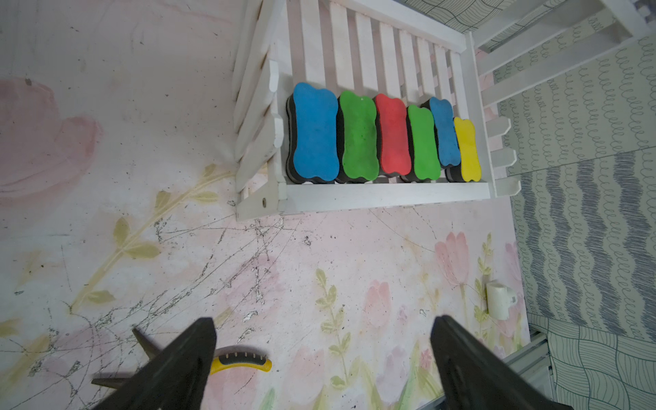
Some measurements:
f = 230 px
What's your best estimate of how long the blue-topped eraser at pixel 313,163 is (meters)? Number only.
0.070
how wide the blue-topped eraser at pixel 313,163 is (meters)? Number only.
0.036
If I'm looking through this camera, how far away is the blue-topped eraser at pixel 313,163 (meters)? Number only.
0.171
